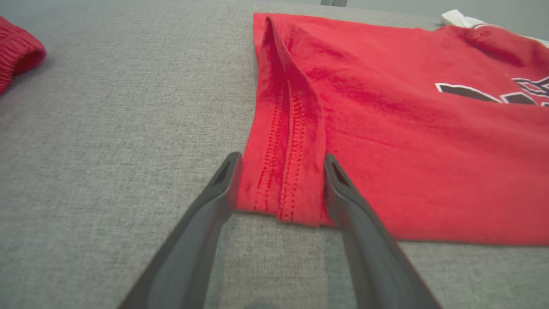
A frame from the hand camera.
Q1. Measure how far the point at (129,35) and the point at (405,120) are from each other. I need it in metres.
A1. I'd say 0.245 metres.

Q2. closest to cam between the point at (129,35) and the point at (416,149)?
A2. The point at (416,149).

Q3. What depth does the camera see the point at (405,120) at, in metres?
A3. About 0.136 metres.

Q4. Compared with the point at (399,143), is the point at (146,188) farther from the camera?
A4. No.

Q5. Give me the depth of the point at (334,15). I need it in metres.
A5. I'd say 0.247 metres.

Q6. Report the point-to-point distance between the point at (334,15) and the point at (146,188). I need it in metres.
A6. Straight line: 0.266 metres.

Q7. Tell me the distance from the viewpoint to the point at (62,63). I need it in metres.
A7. Close to 0.163 metres.

